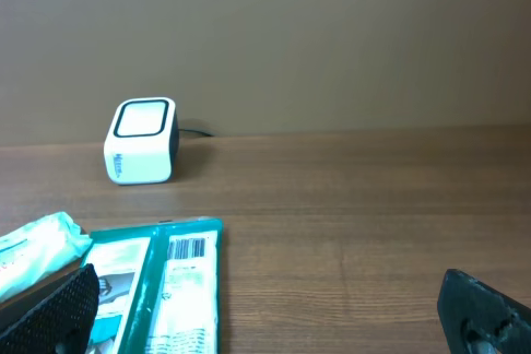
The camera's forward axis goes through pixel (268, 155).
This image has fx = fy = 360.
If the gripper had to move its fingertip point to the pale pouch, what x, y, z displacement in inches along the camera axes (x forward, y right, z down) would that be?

(8.8, -9.6, 2.6)

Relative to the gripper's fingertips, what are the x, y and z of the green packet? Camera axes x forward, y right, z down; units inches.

(9.4, -4.2, 2.5)

